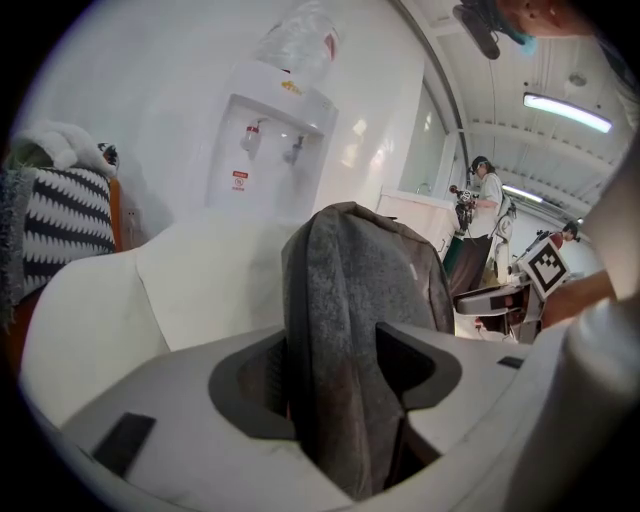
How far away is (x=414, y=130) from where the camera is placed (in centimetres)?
93.2

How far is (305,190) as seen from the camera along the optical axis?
367 mm

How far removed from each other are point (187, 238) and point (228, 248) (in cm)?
6.4

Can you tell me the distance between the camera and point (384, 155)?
0.83 m

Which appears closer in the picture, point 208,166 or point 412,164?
point 208,166

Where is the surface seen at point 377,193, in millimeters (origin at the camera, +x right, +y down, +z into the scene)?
(335, -397, 927)

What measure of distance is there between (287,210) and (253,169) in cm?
12.4

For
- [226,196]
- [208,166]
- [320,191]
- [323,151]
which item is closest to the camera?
[208,166]

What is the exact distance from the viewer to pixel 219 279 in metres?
0.16

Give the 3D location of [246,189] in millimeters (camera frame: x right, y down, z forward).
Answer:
(-170, -137, 285)

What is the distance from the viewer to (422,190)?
130.2 cm

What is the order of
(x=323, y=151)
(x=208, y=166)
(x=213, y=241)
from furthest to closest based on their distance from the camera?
(x=323, y=151) → (x=208, y=166) → (x=213, y=241)

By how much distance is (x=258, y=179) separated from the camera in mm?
290

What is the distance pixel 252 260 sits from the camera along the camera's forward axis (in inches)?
7.44

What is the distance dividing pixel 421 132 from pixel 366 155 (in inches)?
34.56

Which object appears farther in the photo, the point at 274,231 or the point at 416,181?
the point at 416,181

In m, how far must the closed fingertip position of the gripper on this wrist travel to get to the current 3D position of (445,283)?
0.21

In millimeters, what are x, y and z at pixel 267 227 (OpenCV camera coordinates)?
(-96, -43, 233)

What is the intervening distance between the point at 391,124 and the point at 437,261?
1.03m

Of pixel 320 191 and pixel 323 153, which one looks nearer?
pixel 323 153

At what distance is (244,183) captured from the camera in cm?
27.7

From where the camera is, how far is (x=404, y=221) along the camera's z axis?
854 millimetres

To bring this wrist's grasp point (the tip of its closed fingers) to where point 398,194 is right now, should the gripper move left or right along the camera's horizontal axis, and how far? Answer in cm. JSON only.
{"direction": "right", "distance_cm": 45.0}

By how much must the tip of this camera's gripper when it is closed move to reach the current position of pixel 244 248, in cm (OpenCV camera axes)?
(-12.1, -6.1, 8.2)

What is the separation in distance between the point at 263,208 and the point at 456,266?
1.58 metres

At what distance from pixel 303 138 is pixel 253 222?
24.1cm
